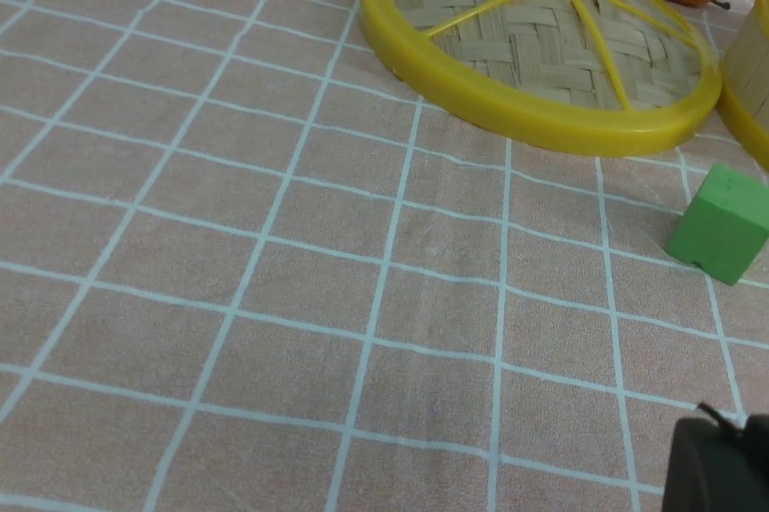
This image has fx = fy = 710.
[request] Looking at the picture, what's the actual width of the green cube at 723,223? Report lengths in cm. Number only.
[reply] 3.6
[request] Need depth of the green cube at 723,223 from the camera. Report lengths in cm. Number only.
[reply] 31.0
